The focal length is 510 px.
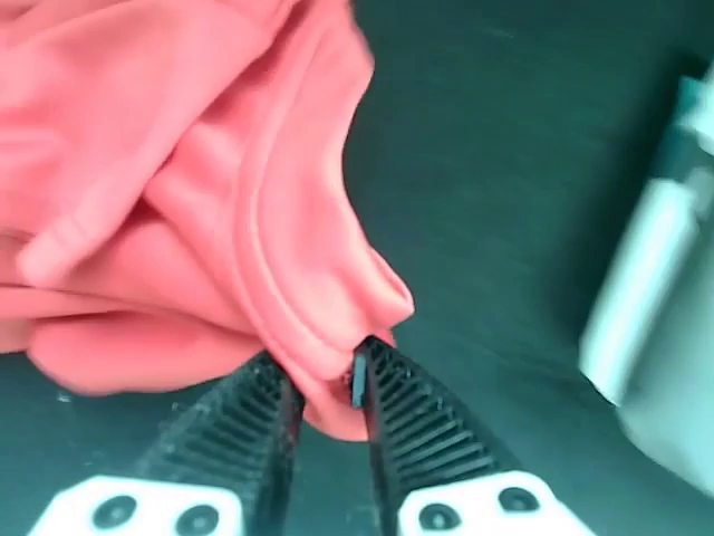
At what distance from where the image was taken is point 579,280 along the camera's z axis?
0.228 m

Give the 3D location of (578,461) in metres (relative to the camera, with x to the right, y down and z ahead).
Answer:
(0.111, 0.099, 0.250)

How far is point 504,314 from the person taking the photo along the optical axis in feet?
0.760

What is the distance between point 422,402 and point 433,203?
13.0cm

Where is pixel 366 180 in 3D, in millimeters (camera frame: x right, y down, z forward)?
(6, -34, 217)

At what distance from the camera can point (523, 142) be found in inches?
8.41

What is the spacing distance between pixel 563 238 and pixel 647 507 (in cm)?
14.9

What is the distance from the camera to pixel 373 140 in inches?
8.40

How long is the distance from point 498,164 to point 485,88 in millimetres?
31

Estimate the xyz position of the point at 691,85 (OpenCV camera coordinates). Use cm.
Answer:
(13.9, -7.2, 20.8)

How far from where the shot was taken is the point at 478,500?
76mm

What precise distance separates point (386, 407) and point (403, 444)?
1.2 centimetres

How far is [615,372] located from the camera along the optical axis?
0.199 metres

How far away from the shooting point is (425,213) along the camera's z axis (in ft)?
0.724

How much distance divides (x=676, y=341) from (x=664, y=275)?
2.8cm

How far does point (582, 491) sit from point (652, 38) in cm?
21.1

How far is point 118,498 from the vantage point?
0.075 m

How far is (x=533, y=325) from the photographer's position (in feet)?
0.765
